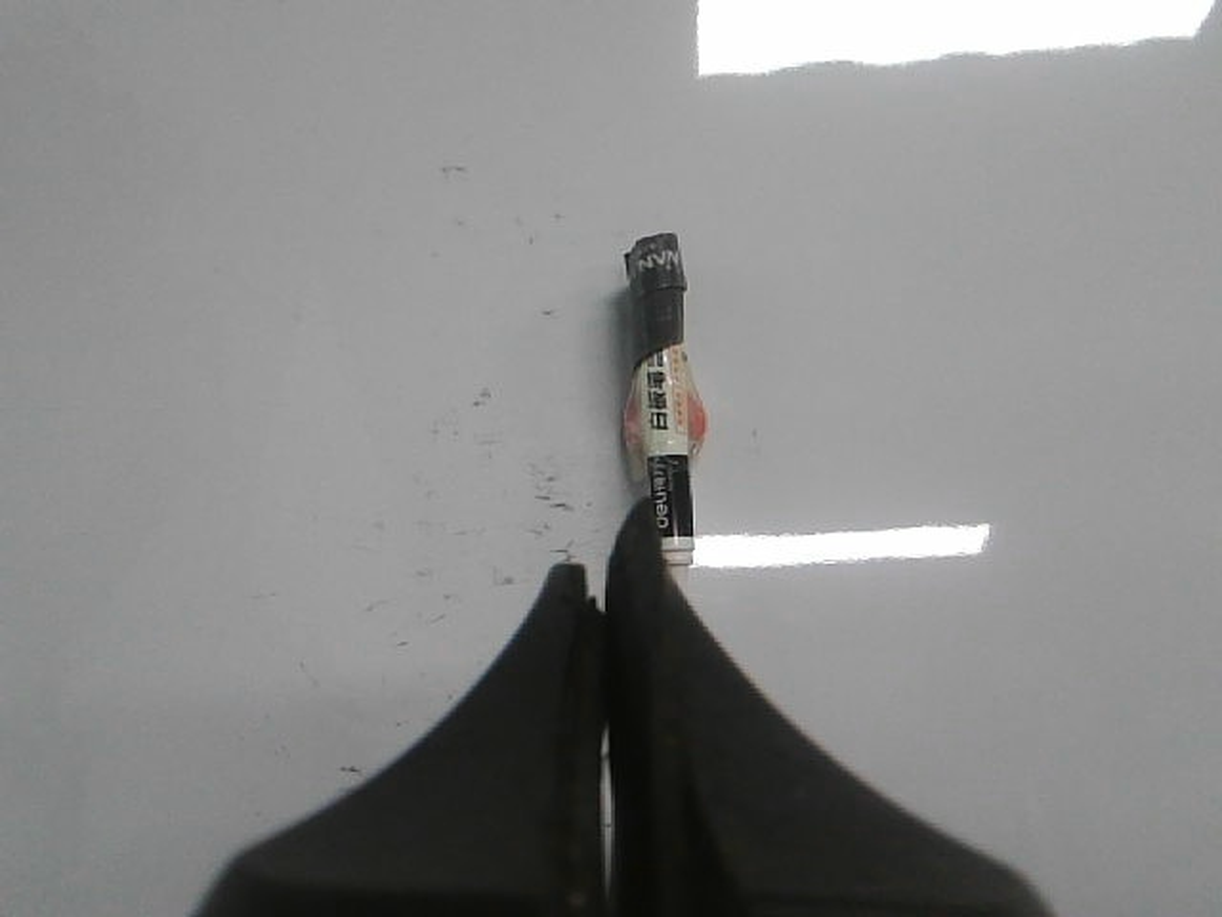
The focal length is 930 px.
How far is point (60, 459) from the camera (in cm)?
34.3
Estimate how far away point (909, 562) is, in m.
0.333
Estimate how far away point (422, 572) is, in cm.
33.3
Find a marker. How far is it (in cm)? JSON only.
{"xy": [663, 411], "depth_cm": 31.9}
